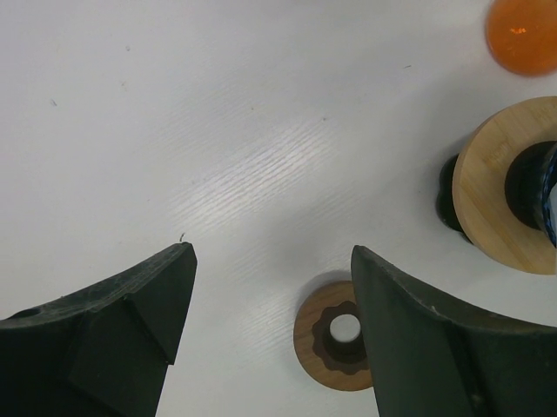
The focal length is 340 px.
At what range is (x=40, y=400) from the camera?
0.199ft

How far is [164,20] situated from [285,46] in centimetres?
12.0

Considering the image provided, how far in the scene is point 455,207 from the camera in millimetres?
236

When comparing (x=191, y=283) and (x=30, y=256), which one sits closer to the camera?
(x=191, y=283)

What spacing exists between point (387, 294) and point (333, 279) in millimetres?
240

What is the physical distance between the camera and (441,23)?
314 millimetres

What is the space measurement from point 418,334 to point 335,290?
238 millimetres

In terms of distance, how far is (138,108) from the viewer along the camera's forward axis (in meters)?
0.329

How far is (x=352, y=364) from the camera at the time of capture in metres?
0.308

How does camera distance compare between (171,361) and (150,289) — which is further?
(171,361)

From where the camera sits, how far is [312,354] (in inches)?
12.05

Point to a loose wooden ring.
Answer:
(335, 348)

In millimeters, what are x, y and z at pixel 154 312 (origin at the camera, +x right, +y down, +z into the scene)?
(-39, 31, 103)

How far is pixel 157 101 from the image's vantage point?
1.078ft

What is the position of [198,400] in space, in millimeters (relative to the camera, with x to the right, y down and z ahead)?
(-84, 191, 341)

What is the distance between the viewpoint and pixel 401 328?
0.275 ft

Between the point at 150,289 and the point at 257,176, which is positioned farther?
the point at 257,176

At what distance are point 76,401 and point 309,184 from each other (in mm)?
273
